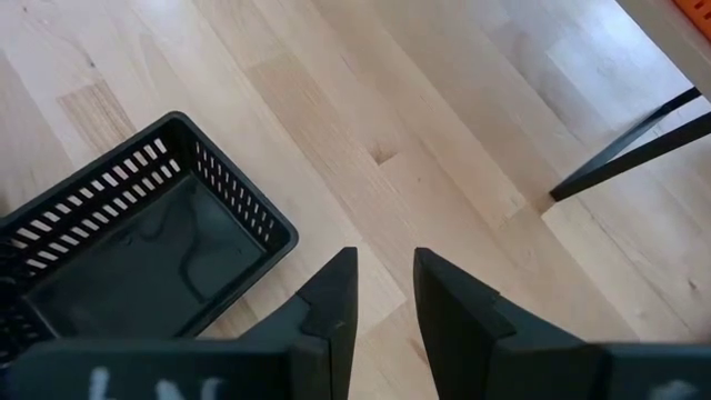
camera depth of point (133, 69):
293 millimetres
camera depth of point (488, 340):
61 millimetres
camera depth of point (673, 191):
356 millimetres
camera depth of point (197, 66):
304 millimetres
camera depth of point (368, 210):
290 millimetres
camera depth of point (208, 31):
317 millimetres
